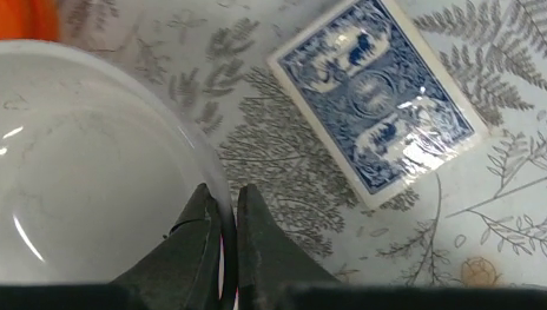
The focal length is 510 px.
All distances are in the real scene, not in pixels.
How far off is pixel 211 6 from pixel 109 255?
151 mm

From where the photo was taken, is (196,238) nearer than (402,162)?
Yes

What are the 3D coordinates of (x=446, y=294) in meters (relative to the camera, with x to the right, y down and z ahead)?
(0.011, 0.009, 0.035)

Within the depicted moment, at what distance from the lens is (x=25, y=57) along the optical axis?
0.13 m

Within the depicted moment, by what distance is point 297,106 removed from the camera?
0.821 ft

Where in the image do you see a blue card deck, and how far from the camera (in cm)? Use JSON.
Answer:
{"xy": [379, 93], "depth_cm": 24.1}

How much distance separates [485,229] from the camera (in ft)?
0.85

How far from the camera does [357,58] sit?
24.0 cm

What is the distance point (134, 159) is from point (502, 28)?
18.3 cm

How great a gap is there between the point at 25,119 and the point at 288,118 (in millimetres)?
144

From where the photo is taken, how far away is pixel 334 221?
0.895 ft

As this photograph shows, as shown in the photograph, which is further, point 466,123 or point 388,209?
point 388,209

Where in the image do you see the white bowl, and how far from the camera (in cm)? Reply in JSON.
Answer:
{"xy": [24, 173], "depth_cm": 16.5}

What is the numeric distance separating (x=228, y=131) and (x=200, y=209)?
16.0 cm

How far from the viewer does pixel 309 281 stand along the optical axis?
0.08m

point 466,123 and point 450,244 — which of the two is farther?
point 450,244

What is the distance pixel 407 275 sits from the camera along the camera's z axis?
27.1 cm

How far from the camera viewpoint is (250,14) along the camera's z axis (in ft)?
0.87

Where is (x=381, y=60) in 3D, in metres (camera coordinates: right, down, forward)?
(0.049, -0.044, 0.239)
